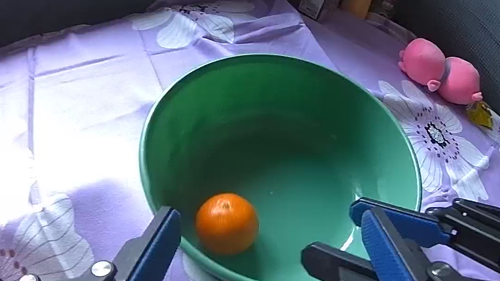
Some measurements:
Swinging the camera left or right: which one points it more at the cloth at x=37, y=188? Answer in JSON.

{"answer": "left"}

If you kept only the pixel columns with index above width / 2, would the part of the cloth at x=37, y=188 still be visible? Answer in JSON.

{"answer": "no"}

